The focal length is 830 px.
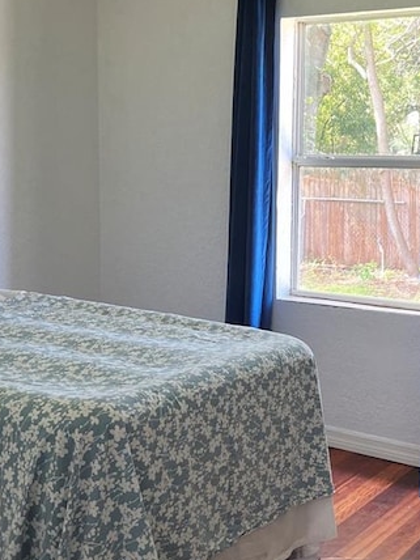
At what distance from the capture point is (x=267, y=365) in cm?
235

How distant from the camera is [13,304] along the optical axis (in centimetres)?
314

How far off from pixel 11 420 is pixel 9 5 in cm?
254

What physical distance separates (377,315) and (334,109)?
95cm

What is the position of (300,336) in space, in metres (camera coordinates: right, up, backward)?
(0.42, -0.26, -3.81)

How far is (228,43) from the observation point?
386cm

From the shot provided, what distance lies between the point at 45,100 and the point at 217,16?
0.92 metres

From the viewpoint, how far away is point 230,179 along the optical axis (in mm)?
3767

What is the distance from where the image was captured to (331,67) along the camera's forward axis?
146 inches

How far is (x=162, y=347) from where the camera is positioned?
8.03ft

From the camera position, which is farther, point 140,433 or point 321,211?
point 321,211

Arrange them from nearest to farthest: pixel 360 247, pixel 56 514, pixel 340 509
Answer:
1. pixel 56 514
2. pixel 340 509
3. pixel 360 247

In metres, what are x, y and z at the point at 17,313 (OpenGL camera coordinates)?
(-0.67, -0.12, -2.99)

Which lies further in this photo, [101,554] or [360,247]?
[360,247]

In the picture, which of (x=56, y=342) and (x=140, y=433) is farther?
(x=56, y=342)

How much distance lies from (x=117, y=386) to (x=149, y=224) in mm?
2263

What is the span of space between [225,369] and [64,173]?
2.23 m

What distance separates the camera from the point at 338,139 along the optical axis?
3709 mm

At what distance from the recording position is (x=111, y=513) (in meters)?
1.81

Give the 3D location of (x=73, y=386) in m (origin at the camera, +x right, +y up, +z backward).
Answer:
(-0.33, -0.26, -2.06)

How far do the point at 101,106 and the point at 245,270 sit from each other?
4.12 feet

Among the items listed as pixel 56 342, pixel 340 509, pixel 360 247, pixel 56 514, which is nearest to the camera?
pixel 56 514

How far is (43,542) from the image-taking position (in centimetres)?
179
